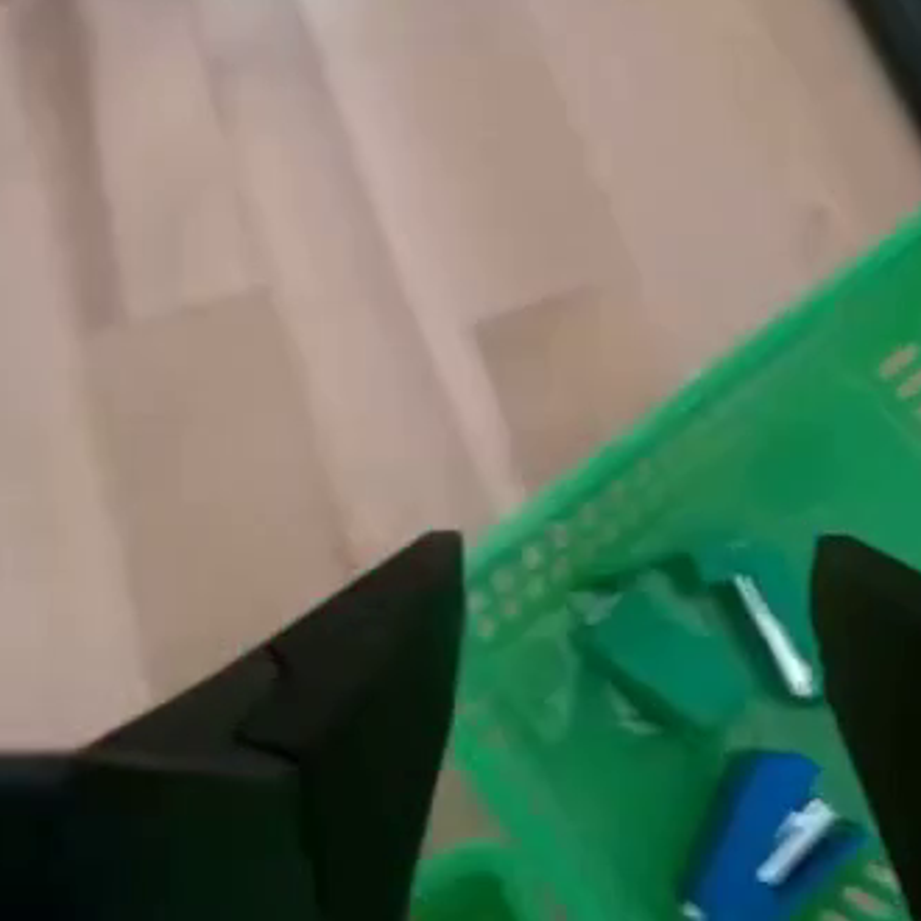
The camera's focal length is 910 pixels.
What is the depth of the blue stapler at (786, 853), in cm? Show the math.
Physical size ≈ 2.7 cm
Endpoints: (713, 826), (835, 872)
Size in the image = √((835 - 713)² + (872 - 826)²) = 130 px
Depth = focal length × physical size / size in the image = 910 × 2.7 / 130 = 18.9 cm
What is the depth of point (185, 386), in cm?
22.0
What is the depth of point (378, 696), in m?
0.07
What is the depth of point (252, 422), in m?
0.22
